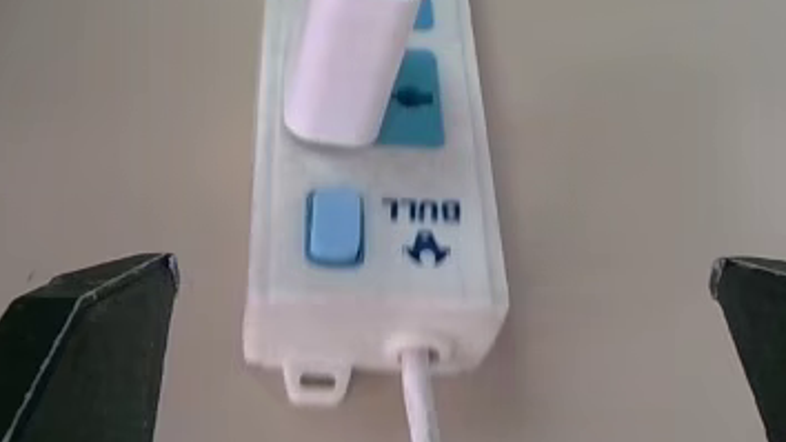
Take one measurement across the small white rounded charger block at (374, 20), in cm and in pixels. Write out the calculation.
Real size ≈ 2.1 cm
Endpoints: (309, 8), (411, 28)
Size in pixels = √((411 − 309)² + (28 − 8)²) = 104 px
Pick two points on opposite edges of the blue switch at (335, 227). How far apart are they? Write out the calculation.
Real size ≈ 1.2 cm
Endpoints: (307, 227), (363, 227)
Size in pixels = 363 − 307 = 56 px
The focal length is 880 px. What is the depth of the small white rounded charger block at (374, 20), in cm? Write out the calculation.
Depth = focal length × real size ÷ size in pixels = 880 × 2.1 ÷ 104 = 17.8 cm
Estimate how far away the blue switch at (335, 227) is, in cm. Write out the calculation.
Depth = focal length × real size ÷ size in pixels = 880 × 1.2 ÷ 56 = 18.9 cm
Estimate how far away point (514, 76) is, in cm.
28.1
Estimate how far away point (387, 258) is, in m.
0.184
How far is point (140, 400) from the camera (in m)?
0.088
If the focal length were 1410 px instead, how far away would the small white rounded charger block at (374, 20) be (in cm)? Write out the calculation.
Depth = focal length × real size ÷ size in pixels = 1410 × 2.1 ÷ 104 = 28.5 cm
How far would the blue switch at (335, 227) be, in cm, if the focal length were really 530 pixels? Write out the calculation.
Depth = focal length × real size ÷ size in pixels = 530 × 1.2 ÷ 56 = 11.4 cm
